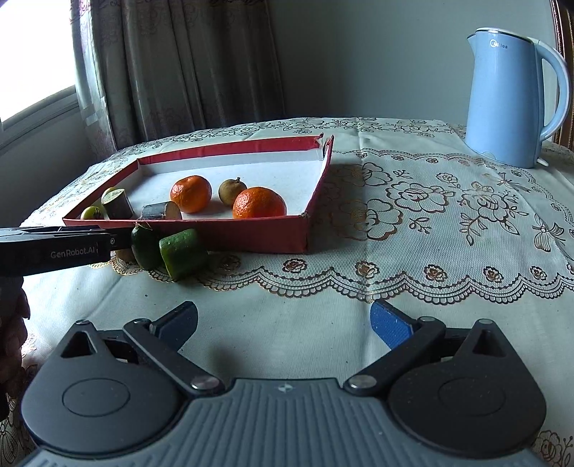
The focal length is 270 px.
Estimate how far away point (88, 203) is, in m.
0.30
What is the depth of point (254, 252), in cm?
21.0
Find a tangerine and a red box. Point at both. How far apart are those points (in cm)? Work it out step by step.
Tangerine: pixel (258, 201), depth ≈ 19.7 cm
Red box: pixel (290, 166), depth ≈ 33.7 cm
Difference across the image ≈ 7.1 cm
Depth difference = 33.7 − 19.7 = 14.0 cm
Total distance = √(difference across the image² + depth difference²) = √(7.1² + 14.0²) = 15.7 cm
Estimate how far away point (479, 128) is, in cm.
33.1
